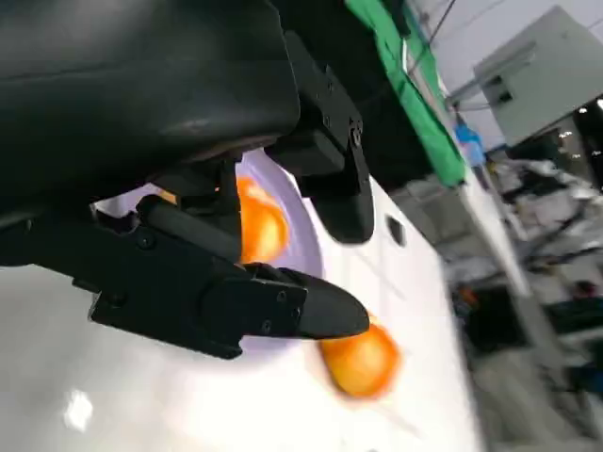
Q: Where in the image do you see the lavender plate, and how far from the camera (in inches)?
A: (299, 247), 14.5 inches
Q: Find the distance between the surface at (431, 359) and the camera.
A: 21.2 inches
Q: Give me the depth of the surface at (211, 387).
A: 9.4 inches
